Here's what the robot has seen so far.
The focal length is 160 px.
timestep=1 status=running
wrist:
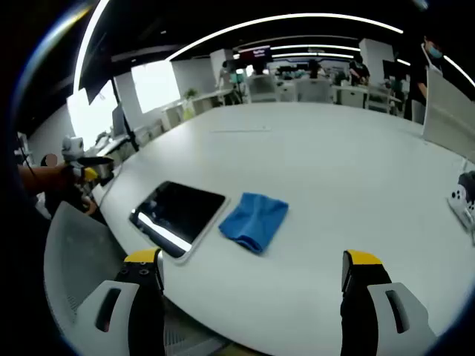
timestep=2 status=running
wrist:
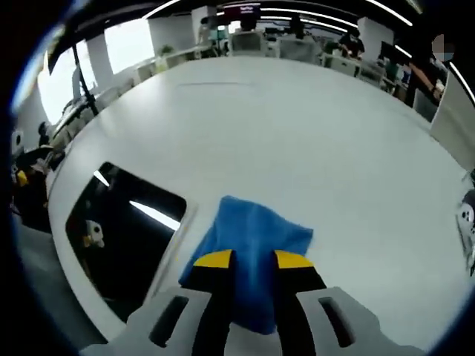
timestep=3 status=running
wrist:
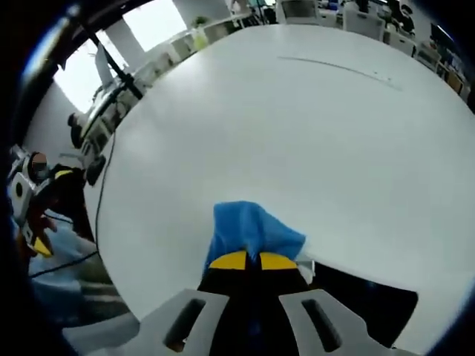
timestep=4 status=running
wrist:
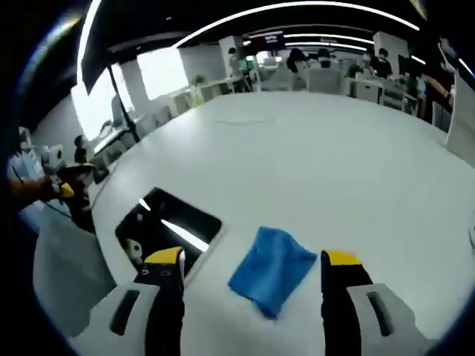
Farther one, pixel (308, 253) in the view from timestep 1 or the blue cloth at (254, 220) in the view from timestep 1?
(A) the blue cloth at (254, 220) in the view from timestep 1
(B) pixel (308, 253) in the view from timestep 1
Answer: A
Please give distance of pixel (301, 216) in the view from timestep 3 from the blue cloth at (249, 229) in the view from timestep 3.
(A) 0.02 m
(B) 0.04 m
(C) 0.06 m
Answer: C
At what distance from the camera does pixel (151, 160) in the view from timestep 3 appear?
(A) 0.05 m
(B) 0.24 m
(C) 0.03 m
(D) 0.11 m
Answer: B
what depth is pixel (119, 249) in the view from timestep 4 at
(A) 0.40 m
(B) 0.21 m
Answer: B
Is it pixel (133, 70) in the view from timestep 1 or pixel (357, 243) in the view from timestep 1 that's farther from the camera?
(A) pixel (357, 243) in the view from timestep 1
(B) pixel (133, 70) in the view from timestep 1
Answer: B
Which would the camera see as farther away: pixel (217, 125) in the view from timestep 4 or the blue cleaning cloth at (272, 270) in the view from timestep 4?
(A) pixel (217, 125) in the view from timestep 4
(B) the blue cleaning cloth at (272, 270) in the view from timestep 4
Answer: A
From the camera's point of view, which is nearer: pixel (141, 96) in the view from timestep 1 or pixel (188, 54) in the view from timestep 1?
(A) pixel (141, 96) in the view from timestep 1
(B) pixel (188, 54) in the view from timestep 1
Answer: A
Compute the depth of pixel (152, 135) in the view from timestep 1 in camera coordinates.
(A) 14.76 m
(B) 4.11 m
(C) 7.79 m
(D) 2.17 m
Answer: B
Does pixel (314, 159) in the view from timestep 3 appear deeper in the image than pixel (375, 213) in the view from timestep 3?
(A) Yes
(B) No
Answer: A
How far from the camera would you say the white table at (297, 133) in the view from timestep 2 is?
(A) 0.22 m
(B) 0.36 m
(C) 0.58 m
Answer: A
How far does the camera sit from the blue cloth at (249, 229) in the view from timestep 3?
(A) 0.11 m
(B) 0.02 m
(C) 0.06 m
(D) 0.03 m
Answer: A
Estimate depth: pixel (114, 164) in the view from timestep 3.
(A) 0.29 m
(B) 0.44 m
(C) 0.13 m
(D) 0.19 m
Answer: A
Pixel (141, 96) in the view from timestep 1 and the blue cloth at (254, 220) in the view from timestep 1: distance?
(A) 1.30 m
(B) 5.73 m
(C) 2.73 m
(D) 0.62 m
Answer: B
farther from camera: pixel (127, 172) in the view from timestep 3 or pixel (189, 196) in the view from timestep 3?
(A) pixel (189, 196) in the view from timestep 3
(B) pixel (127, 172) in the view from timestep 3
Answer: B
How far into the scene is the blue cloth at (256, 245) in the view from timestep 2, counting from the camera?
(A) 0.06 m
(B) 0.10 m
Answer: B
